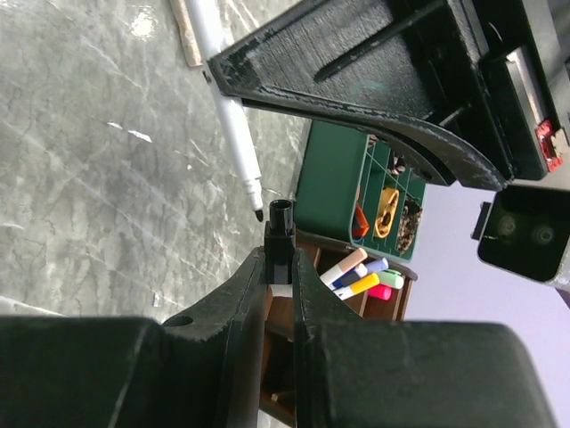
Measure point (445, 280) to point (93, 27), straight line. Report lengths in centimetres.
61.7 cm
How far apart, point to point, are point (517, 202) and point (134, 144)? Report lengths in centimetres.
24.2 cm
Would you say point (445, 280) sits under 40 cm away from the camera? Answer yes or no.
no
what is distance between point (507, 254) and point (354, 240)
Report lengths in centimetres.
25.3 cm
How far is point (102, 20) from me, looking through this camera? Report lengths in centimetres.
22.2 cm
Looking at this photo, what's the depth of point (507, 254)? Report lengths in centimetres.
17.2 cm
Does point (93, 27) lie farther from the camera than point (517, 202)? Answer yes or no.
yes
What's the z-distance of point (354, 240) from the camera? Report lengths in centimetres.
42.3 cm
